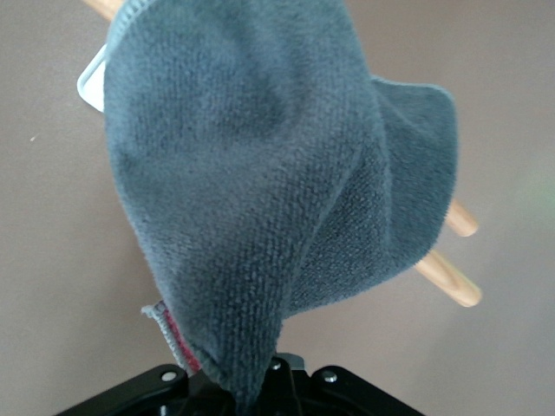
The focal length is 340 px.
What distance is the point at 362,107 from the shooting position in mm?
104

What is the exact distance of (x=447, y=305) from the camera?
0.359m

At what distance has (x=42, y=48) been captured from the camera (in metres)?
0.196

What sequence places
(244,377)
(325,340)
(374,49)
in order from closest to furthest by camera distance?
1. (244,377)
2. (374,49)
3. (325,340)

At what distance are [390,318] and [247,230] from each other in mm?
287

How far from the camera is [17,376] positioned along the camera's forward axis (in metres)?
0.227

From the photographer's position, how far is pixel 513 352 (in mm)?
418

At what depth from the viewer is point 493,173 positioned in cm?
34.2

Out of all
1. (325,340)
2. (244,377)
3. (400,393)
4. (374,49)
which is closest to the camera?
(244,377)

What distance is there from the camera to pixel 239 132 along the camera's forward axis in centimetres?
10.6

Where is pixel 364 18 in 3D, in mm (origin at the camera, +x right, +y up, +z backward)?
(66, 151, -260)

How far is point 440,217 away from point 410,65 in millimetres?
195

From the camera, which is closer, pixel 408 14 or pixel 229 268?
pixel 229 268

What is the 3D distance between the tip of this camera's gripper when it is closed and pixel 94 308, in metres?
0.140

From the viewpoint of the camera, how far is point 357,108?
0.103m

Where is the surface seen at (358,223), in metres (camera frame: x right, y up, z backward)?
(0.026, -0.004, -0.114)

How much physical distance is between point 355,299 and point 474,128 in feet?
0.655

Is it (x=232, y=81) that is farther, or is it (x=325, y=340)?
(x=325, y=340)

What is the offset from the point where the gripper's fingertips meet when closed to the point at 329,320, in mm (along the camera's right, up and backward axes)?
(55, -38, -144)

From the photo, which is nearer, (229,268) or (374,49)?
(229,268)

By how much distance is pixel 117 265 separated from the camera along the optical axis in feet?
0.769

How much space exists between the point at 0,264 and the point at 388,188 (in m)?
0.237

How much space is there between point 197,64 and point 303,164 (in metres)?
0.047

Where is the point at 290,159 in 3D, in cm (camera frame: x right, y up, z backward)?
(0.3, 1.5, -9.9)

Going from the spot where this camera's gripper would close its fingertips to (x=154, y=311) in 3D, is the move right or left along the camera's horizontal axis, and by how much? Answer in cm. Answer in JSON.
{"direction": "left", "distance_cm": 3.5}

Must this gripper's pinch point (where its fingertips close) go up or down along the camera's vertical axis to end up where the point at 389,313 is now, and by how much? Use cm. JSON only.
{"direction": "down", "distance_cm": 3.9}

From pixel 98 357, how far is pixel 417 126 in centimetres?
25.9
